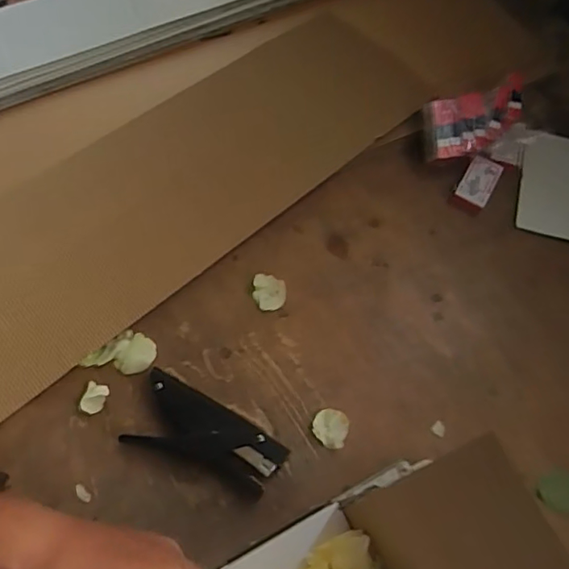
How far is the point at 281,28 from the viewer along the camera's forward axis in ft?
2.415

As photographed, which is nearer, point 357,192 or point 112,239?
point 112,239

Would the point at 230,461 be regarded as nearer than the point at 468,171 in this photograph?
Yes

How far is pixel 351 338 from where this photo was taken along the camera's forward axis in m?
0.579

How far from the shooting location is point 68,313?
556mm

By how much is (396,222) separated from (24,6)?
55.0 cm

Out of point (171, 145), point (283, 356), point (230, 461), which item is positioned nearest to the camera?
point (230, 461)

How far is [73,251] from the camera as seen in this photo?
57.3cm

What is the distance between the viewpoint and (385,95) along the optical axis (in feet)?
2.273

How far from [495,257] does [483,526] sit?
391 millimetres

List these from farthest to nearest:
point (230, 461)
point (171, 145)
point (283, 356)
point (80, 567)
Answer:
point (171, 145) > point (283, 356) > point (230, 461) > point (80, 567)

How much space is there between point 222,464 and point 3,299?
0.278 meters

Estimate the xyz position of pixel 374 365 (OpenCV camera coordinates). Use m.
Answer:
(0.093, 0.084, 0.565)

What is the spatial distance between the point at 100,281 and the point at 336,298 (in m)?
0.250

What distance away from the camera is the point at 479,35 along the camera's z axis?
731 millimetres

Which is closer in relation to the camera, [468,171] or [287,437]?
[287,437]

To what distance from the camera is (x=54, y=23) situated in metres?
0.709

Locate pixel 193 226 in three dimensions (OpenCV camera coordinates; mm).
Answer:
(-99, -63, 596)

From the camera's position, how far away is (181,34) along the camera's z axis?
72.0 cm

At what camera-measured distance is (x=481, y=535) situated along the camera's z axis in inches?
11.66

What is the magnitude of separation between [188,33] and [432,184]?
0.378m

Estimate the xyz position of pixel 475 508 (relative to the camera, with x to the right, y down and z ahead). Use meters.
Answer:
(0.104, 0.122, 0.298)

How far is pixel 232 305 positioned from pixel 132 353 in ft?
0.372
